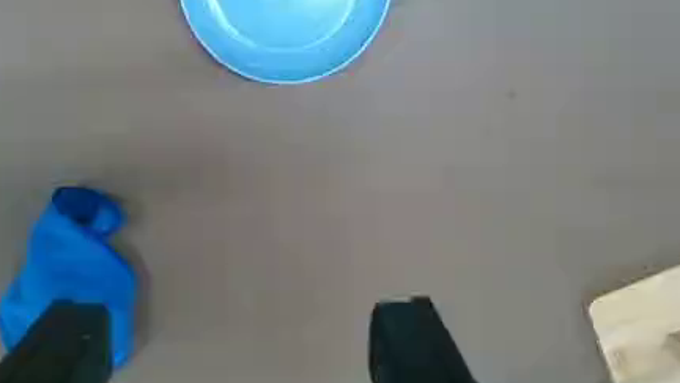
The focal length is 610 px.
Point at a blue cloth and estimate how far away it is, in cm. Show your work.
Position in the image: (70, 264)
Opposite edges: (24, 264), (136, 283)
Size in pixels = sqrt((136 - 24)**2 + (283 - 264)**2) = 114 px
Actual size ~ 10.8 cm
Depth = focal length * actual size / size in pixels = 610 * 10.8 / 114 = 57.8 cm
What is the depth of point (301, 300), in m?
0.638
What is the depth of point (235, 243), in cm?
62.6
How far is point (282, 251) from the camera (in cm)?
62.9
